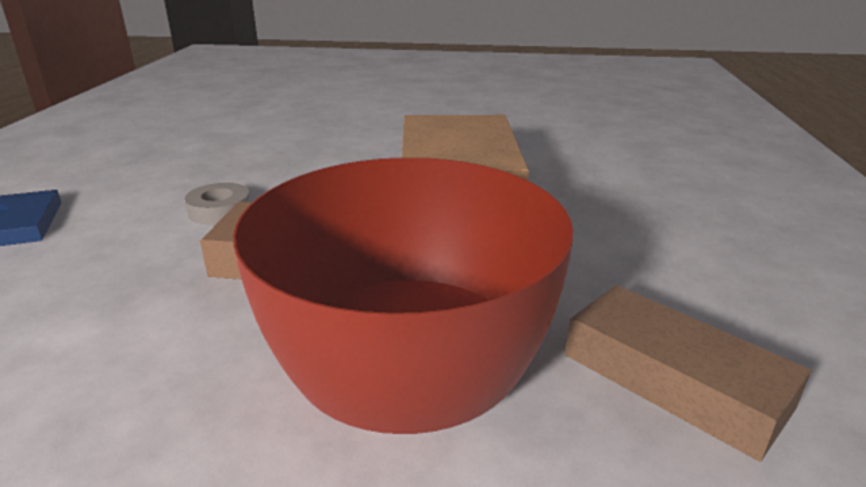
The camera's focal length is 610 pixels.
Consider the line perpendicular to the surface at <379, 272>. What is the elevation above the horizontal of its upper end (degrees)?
22°
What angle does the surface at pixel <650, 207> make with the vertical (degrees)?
90°
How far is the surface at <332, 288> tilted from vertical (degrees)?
23°
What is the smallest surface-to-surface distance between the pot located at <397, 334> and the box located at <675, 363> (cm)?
1.7 centimetres
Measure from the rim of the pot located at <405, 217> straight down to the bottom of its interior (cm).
10.2 centimetres
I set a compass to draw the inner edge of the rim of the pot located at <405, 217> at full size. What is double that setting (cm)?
21.1 centimetres
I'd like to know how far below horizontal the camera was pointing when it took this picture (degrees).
29°
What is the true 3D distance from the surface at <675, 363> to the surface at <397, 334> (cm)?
18.7 centimetres
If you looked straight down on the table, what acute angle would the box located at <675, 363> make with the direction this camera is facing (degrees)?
45°
